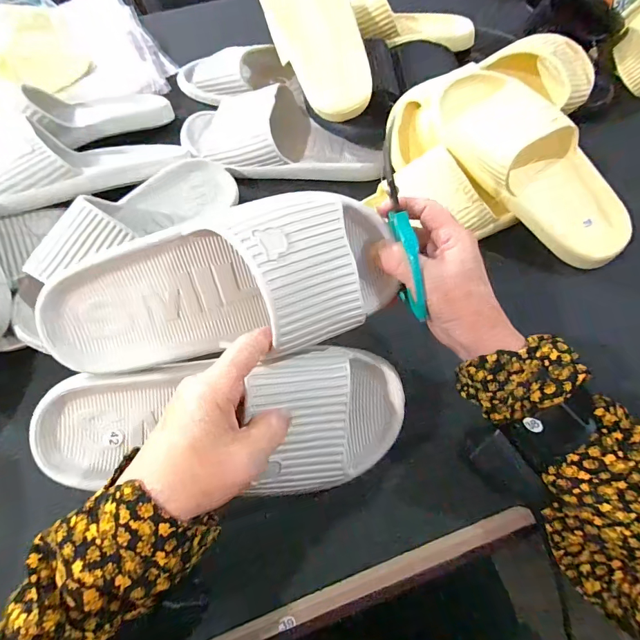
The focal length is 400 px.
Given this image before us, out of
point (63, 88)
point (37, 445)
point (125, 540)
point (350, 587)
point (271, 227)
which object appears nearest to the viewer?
point (125, 540)

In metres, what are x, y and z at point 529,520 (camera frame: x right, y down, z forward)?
(0.162, 0.155, 0.308)

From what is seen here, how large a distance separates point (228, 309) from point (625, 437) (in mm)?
296

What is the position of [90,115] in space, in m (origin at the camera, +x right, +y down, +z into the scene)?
(-0.304, -0.272, 0.529)

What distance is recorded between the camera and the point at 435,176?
1.452 ft

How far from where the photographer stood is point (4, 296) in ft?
1.199

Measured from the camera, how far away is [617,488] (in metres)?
0.274

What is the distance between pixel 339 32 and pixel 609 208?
1.211 feet

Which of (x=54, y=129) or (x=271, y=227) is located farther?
(x=54, y=129)

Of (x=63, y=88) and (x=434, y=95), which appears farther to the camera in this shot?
(x=63, y=88)

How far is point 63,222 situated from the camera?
36.3 cm

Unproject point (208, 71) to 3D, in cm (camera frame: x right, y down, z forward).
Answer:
(-16.6, -37.0, 59.4)

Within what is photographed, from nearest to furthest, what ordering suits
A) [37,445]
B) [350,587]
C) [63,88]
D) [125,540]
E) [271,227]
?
[125,540]
[271,227]
[37,445]
[350,587]
[63,88]

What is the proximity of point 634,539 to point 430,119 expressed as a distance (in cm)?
42.8

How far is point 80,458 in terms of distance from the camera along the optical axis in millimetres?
293

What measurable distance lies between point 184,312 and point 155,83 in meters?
0.507

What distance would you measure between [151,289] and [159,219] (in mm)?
186

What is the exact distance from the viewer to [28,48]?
1.996ft

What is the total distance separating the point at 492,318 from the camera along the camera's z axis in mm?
292

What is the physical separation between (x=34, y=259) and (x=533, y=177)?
505mm

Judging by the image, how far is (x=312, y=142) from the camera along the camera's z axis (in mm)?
524

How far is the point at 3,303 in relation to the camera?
36.4 centimetres

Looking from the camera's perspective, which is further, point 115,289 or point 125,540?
point 115,289
